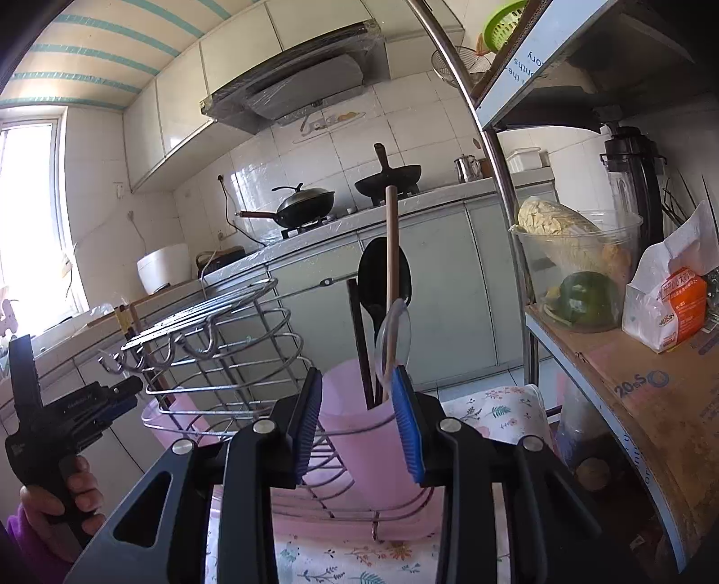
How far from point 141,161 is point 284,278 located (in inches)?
53.73

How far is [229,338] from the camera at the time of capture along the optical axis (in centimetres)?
122.2

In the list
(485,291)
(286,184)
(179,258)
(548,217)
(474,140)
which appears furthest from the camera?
(286,184)

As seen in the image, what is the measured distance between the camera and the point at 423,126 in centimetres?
127.3

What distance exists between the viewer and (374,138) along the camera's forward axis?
4.408 feet

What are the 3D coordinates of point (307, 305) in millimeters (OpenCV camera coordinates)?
(-199, -2, 1094)

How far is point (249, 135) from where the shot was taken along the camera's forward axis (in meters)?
1.40

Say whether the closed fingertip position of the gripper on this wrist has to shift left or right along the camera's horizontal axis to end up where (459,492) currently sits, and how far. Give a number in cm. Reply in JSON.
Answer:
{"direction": "right", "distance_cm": 2.2}

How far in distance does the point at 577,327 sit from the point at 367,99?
5.148 ft

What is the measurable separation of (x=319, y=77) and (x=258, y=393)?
5.432ft

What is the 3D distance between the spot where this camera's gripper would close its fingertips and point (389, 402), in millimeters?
25

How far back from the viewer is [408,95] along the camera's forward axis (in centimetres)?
122.1

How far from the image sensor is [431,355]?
1.07m

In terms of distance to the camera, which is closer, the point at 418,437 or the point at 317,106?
the point at 418,437

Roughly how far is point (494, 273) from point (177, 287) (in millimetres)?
1277

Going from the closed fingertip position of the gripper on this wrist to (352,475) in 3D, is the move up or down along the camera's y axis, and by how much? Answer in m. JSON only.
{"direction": "down", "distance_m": 0.082}

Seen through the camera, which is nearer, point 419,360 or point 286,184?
point 419,360

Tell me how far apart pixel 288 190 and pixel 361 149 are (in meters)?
0.49

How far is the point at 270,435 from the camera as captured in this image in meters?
0.07

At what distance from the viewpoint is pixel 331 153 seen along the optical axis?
141.0cm

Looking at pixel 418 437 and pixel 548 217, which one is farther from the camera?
pixel 548 217

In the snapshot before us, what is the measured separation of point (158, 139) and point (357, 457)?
6.216ft

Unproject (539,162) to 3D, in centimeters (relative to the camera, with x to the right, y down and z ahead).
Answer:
(66.1, -51.8, 74.4)

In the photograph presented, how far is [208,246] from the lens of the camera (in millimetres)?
1723

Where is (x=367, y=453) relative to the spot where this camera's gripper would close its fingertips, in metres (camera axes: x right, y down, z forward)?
(0.005, 0.050, 0.017)

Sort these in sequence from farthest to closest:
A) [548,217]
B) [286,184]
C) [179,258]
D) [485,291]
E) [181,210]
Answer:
[181,210]
[286,184]
[179,258]
[485,291]
[548,217]

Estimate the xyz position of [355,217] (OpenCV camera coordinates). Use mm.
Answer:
(-7, -313, 946)
